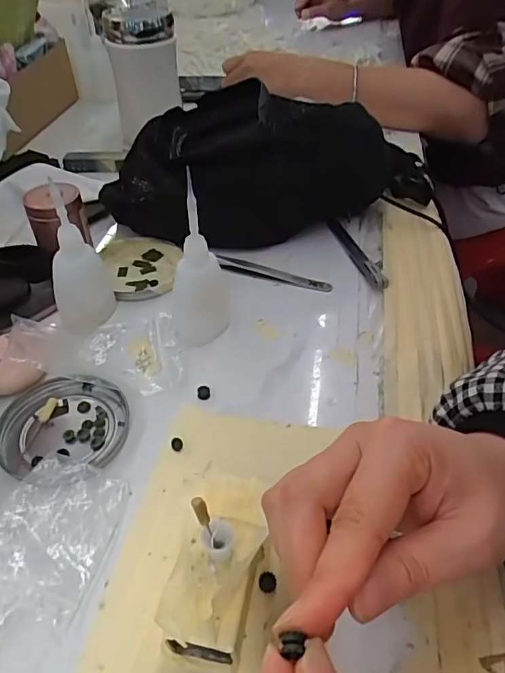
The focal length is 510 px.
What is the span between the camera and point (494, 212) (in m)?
0.973

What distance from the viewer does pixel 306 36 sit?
1025 mm

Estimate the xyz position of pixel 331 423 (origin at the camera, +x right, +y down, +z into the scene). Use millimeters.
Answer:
(51, 56, 328)

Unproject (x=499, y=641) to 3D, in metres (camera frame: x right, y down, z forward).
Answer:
(0.114, 0.141, 0.237)

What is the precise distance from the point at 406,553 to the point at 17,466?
9.06 inches

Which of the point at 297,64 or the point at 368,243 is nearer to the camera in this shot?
the point at 368,243

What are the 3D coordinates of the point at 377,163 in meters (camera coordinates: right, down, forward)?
(0.118, -0.164, 0.484)

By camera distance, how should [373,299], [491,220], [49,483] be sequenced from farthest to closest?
1. [491,220]
2. [373,299]
3. [49,483]

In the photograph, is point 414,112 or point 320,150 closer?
point 320,150

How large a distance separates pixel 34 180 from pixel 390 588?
508mm

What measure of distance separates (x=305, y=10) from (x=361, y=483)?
1065 millimetres

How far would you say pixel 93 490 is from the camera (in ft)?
0.937

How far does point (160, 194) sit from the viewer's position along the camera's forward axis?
441 millimetres

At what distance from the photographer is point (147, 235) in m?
0.464

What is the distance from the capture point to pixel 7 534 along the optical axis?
0.854ft

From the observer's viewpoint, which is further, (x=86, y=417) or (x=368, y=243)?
(x=368, y=243)

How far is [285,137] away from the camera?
0.412 metres

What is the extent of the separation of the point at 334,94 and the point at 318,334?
46.9cm

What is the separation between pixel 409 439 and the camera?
198mm

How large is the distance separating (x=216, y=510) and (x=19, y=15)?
669 mm

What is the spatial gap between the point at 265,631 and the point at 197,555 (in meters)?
0.051

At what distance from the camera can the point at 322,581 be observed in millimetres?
166

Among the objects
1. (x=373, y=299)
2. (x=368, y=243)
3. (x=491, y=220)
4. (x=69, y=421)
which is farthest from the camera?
(x=491, y=220)
